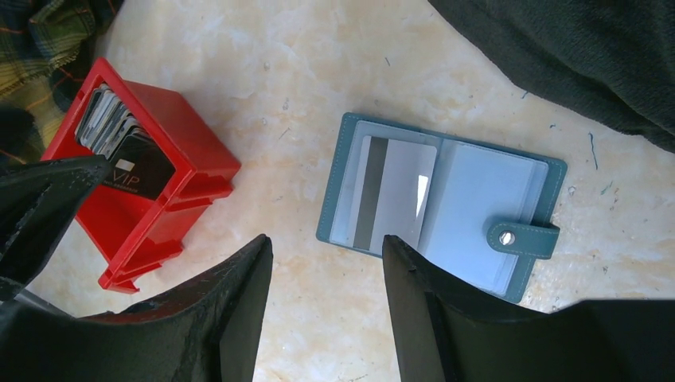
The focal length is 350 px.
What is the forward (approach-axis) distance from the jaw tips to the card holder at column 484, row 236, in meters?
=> ~0.050 meters.
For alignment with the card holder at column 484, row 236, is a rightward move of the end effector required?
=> Yes.
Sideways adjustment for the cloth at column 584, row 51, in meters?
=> Right: 0.115 meters.
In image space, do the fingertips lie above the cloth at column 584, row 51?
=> No.
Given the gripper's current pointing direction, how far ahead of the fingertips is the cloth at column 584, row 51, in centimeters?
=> ~6.7 centimeters.
